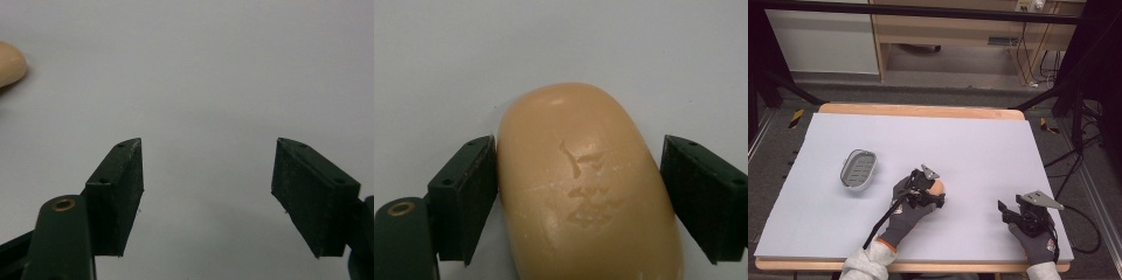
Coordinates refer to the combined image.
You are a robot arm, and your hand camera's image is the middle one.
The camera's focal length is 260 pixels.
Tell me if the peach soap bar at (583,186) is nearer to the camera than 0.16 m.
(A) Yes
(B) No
A
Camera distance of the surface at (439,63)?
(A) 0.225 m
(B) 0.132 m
B
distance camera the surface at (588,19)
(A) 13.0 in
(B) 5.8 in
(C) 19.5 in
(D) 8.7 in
B
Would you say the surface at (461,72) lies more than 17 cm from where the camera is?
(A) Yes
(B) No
B
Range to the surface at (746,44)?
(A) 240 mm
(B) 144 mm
B
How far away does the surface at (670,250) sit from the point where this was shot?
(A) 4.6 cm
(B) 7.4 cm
B
